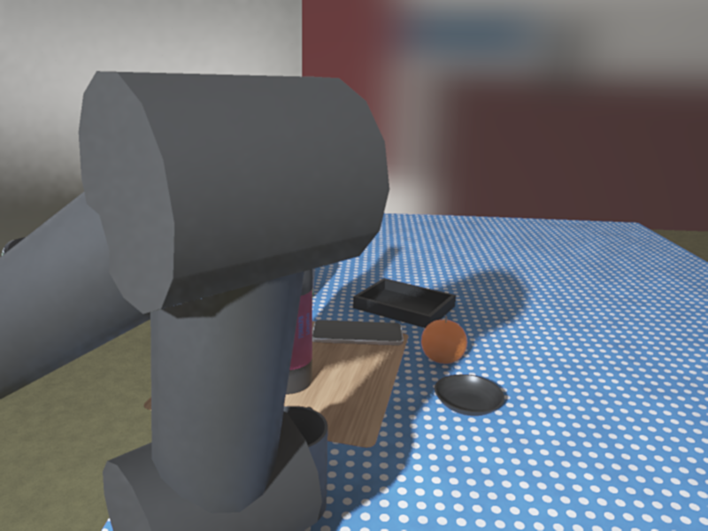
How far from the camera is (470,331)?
985 millimetres

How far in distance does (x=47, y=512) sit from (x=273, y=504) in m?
1.76

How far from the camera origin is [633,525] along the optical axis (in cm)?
56.4

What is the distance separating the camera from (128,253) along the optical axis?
249 mm

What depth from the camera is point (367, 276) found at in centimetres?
123.8

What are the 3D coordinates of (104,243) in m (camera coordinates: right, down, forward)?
(-0.125, -0.011, 0.271)

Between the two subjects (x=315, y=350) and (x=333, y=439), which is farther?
(x=315, y=350)

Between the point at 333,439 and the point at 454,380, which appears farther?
the point at 454,380

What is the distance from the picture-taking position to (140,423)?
2.18 metres

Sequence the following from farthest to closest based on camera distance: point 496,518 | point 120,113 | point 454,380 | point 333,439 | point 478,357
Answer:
point 478,357, point 454,380, point 333,439, point 496,518, point 120,113

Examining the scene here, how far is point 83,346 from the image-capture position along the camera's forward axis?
0.33m

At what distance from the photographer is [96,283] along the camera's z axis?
284mm

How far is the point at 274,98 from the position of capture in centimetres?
24.5

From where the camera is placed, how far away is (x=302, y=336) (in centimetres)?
75.3

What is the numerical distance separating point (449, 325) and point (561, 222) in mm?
1079

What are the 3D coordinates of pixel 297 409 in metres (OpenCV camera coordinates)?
(-0.060, 0.154, 0.579)

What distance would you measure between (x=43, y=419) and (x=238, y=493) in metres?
2.24

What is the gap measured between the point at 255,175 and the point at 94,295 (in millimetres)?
128

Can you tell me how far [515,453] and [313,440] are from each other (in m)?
0.26

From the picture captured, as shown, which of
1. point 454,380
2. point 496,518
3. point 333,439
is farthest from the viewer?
point 454,380

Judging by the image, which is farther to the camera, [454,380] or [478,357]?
[478,357]

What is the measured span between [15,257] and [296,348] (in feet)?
1.54

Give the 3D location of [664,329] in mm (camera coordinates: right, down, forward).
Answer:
(584, 121, 1016)
